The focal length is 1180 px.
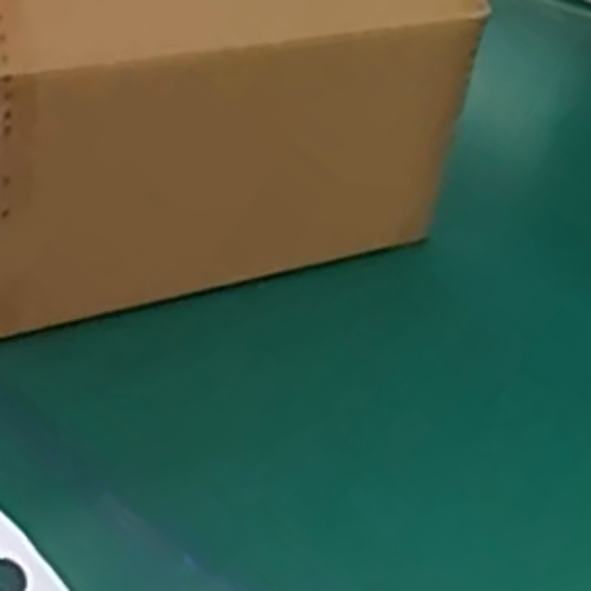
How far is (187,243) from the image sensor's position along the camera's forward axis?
651 millimetres

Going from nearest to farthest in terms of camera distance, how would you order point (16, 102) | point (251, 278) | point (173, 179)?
point (16, 102) → point (173, 179) → point (251, 278)

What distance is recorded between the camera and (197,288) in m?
0.675

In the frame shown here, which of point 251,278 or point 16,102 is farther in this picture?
point 251,278

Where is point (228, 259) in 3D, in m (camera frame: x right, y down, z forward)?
(-0.038, -0.021, 0.673)

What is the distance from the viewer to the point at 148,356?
67.3 cm

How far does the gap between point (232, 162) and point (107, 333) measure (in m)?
0.120

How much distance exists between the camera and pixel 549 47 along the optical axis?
3.657 ft

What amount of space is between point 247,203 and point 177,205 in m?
0.044

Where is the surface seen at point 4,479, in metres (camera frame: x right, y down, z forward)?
(-0.158, 0.099, 0.647)

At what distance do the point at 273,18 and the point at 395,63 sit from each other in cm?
7.5

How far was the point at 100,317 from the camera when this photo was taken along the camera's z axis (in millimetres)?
651

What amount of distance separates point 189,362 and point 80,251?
0.350ft

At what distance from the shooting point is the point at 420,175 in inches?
28.11

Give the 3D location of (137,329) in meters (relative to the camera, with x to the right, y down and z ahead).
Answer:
(-0.089, 0.019, 0.666)

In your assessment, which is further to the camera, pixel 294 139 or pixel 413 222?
pixel 413 222

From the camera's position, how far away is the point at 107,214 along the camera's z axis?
60.7 centimetres

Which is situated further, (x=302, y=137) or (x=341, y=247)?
(x=341, y=247)

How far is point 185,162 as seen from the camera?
612 mm

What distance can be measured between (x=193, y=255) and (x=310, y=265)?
0.276 feet

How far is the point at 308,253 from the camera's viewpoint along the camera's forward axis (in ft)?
2.305

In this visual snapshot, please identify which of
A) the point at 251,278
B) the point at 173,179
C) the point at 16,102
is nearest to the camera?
the point at 16,102
